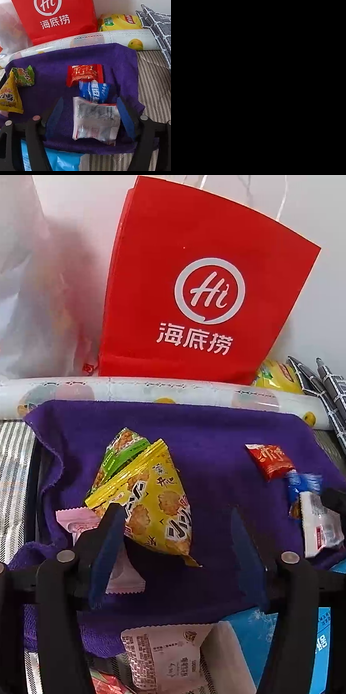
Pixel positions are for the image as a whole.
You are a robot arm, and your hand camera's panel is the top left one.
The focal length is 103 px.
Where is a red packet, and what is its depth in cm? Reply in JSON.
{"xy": [83, 74], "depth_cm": 19.1}
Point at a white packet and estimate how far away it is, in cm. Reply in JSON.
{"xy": [96, 122], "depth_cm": 12.6}
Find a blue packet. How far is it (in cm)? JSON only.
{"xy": [93, 90], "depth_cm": 16.4}
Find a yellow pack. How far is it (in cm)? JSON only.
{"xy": [8, 97], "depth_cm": 14.9}
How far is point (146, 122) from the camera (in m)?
0.066
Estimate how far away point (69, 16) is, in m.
0.233
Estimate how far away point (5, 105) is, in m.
0.140
